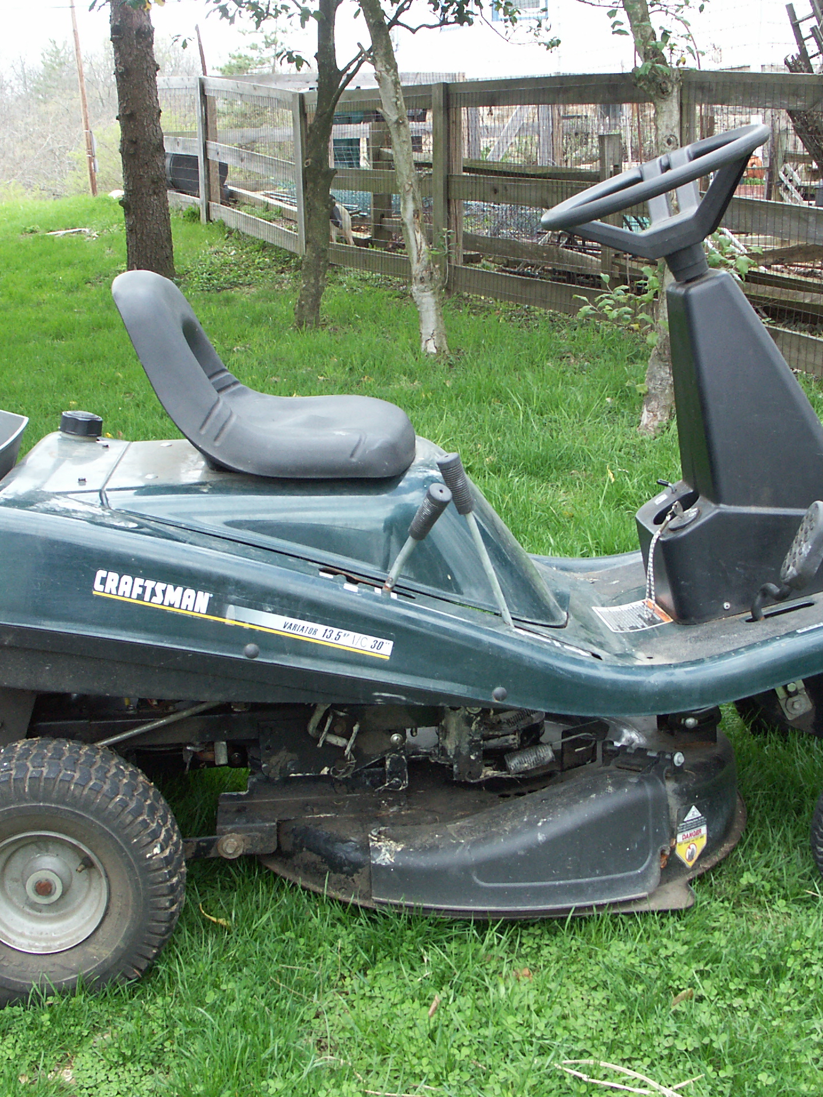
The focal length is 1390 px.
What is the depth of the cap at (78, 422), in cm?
203.9
